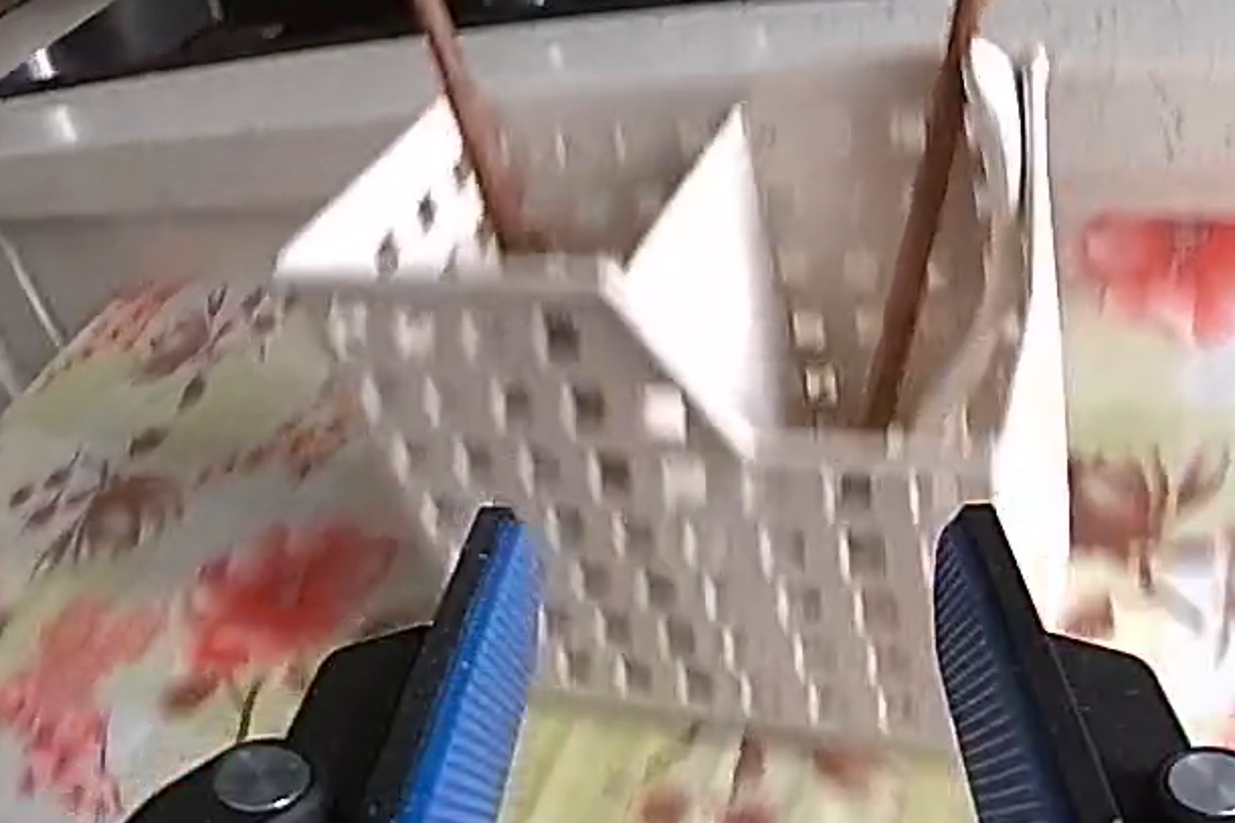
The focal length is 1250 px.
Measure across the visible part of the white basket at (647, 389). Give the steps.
Physical span ≈ 15.3 cm
Edge pixels: (656, 94), (695, 717)
Apparent span = sqrt((695 - 656)^2 + (717 - 94)^2) = 624 px
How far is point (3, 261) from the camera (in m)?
0.649
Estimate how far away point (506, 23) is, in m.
0.507
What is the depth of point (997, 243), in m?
0.258
